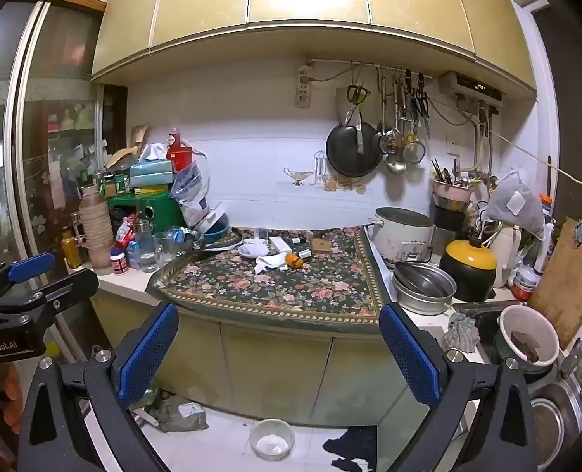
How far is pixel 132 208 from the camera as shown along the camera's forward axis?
805mm

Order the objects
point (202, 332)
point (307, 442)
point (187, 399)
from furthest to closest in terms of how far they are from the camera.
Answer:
point (187, 399)
point (307, 442)
point (202, 332)

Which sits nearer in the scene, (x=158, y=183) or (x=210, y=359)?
(x=210, y=359)

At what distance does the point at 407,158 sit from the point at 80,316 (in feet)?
5.35

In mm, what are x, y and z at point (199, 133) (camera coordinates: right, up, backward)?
(-409, 472, -960)

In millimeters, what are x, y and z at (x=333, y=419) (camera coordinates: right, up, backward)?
(194, -779, -786)

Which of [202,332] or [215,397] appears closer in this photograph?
[202,332]

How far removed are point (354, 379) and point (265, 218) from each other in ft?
2.48

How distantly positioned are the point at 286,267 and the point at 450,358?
2.494 ft

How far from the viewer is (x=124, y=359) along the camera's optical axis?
6.3cm

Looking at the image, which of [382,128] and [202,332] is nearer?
[202,332]

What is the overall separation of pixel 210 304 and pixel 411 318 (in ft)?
1.82

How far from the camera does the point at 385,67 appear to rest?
2.354 ft

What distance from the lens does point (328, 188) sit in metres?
0.99

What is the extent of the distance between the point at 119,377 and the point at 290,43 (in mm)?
947

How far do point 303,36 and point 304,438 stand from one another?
5.221 ft

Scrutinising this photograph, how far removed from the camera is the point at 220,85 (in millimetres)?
871

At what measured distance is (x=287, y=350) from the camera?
2.075 feet

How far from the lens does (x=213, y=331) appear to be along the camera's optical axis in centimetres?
64.5

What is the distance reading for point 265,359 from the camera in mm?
662

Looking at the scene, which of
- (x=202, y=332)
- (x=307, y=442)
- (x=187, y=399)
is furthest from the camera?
(x=187, y=399)

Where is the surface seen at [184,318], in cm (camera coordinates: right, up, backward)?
(-32.1, -25.2, -64.5)

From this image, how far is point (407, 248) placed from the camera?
76.5cm
